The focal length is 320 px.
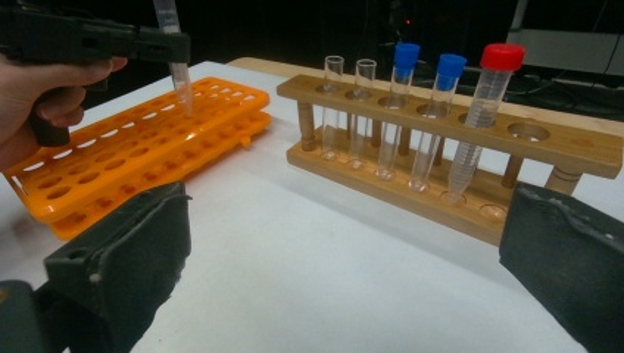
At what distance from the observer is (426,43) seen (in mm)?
1961

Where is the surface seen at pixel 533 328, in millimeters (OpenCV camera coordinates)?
(129, 89, 185)

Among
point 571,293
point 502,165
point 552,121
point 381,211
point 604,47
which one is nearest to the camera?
point 571,293

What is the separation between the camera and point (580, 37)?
129.2 cm

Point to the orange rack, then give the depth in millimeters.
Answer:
(133, 155), 293 millimeters

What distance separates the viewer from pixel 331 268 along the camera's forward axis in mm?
231

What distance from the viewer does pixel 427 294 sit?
0.208 metres

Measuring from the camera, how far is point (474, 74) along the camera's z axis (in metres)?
1.999

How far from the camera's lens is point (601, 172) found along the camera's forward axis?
169 millimetres

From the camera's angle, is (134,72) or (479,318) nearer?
(479,318)

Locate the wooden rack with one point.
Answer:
(442, 138)

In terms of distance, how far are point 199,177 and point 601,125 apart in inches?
18.44

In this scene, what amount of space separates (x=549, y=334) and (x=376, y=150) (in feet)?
0.631

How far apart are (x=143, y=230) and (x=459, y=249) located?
0.226 meters

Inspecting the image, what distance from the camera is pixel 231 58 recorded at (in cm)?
157.5

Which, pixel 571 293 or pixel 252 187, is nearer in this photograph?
pixel 571 293

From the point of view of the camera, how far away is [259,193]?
1.000 ft

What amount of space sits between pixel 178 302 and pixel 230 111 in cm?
20.1

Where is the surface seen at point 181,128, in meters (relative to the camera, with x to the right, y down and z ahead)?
(-0.131, -0.048, 0.324)
